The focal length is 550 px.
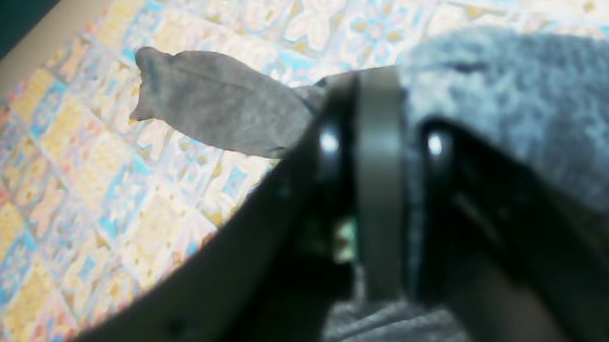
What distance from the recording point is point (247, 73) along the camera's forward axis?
1.850 feet

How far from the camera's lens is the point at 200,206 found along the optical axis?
56.6 cm

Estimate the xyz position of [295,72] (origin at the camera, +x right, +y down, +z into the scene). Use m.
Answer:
(-0.006, -0.095, 0.528)

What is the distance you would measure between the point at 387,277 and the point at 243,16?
0.571 m

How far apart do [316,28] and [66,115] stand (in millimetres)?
522

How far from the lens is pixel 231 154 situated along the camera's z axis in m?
0.558

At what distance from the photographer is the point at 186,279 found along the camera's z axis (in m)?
0.070

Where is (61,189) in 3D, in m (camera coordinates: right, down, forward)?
(-0.324, 0.023, 0.819)

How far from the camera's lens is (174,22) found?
2.445 ft

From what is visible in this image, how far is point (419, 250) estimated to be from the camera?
0.304ft

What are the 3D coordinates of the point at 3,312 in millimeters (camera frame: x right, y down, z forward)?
(-391, 185, 821)

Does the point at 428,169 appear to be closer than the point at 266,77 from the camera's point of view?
Yes

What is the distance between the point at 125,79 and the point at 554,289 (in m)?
0.792

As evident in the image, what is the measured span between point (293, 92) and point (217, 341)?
0.457 meters

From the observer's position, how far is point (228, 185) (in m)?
0.544

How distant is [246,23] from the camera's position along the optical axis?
0.618 meters

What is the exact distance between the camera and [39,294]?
760 mm

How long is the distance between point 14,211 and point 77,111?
0.610 ft

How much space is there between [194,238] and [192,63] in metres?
0.216
